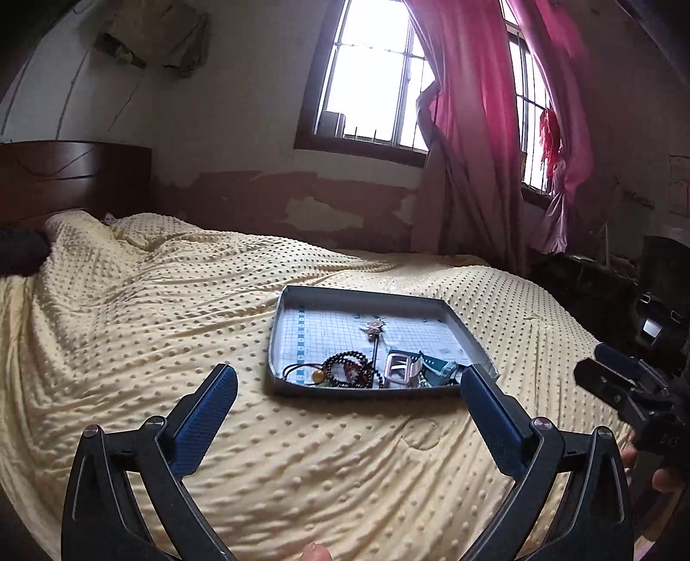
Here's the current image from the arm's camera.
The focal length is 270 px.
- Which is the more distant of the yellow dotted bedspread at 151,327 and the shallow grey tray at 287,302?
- the shallow grey tray
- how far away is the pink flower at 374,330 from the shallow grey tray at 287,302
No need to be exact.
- roughly 169 mm
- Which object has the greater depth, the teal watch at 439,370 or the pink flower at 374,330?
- the pink flower
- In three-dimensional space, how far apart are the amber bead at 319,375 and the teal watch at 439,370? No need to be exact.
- roughly 170 mm
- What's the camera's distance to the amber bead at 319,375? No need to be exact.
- roughly 327 mm
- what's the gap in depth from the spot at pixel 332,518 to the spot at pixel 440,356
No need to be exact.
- roughly 262 mm
